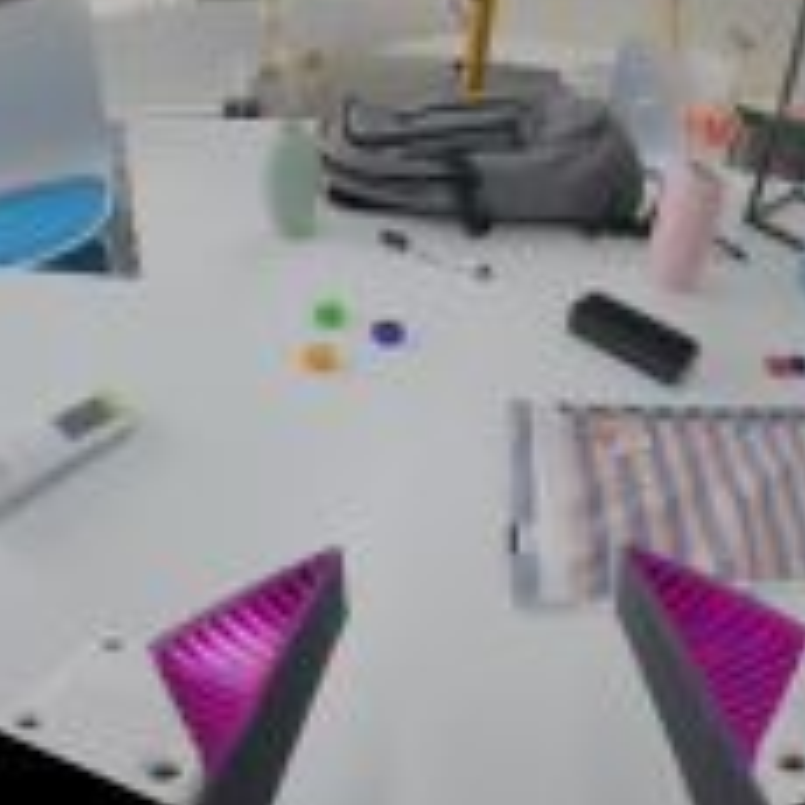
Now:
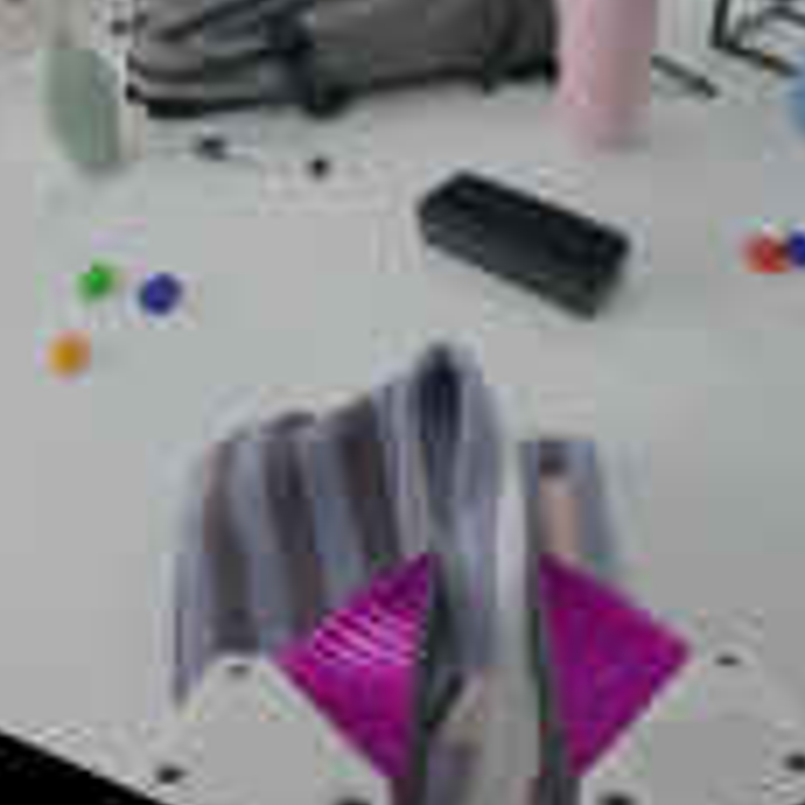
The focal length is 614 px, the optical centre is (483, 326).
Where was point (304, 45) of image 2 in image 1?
[473, 180]
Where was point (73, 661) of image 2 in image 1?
[358, 547]
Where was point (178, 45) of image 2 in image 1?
[371, 153]
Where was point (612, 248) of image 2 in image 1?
[691, 350]
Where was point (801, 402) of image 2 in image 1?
[796, 447]
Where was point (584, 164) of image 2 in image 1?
[660, 299]
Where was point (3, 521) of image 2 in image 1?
[276, 458]
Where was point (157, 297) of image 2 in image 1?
[385, 334]
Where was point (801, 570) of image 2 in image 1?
[799, 527]
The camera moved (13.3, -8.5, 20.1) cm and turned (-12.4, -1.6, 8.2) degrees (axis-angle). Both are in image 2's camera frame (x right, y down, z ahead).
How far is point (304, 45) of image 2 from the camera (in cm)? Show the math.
In image 1: (473, 180)
Lens distortion: too large to triangulate
Estimated depth ≈ 49.7 cm
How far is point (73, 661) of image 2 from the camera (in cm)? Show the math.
In image 1: (358, 547)
Lens distortion: too large to triangulate
Estimated depth ≈ 19.9 cm
